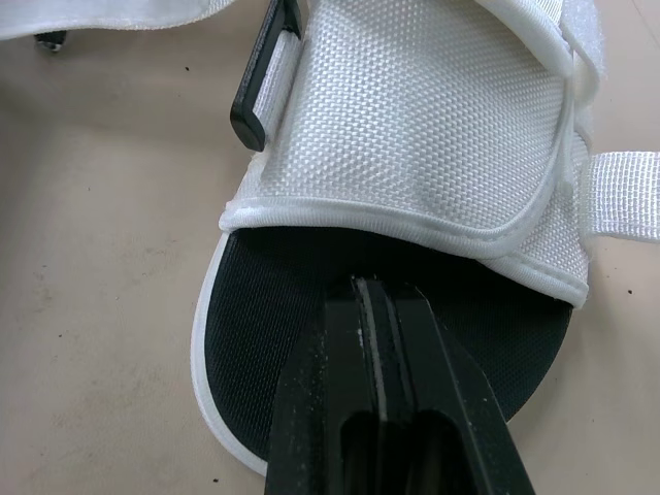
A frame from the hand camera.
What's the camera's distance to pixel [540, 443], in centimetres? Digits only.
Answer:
10.7
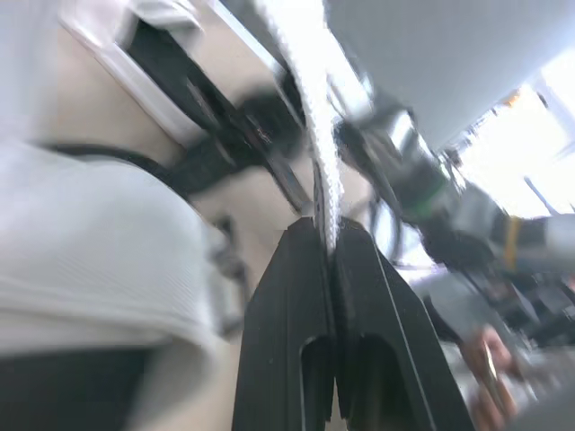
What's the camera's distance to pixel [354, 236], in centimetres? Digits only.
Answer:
7.6
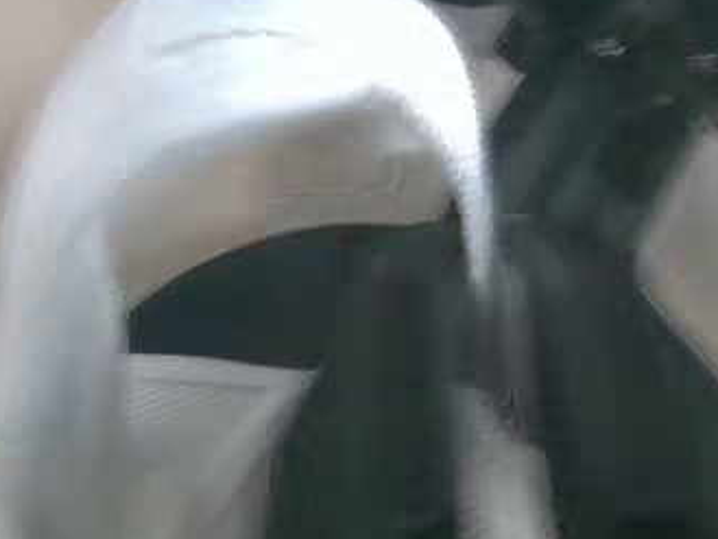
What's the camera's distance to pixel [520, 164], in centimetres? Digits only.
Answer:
14.5
